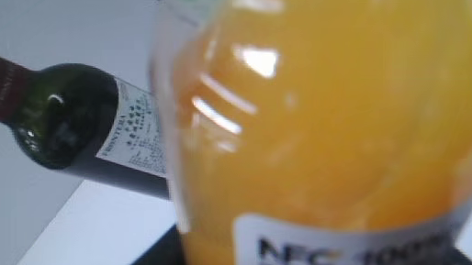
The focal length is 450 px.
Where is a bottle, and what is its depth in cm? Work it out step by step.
Pixel: (84, 123)
Endpoints: (71, 173), (97, 69)
Apparent size = √((97 - 71)² + (173 - 69)²) = 107 px
Real size ≈ 6.1 cm
Depth = focal length × real size / apparent size = 450 × 6.1 / 107 = 25.7 cm
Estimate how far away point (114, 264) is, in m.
0.408
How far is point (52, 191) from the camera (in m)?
0.482
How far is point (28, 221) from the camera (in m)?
0.487
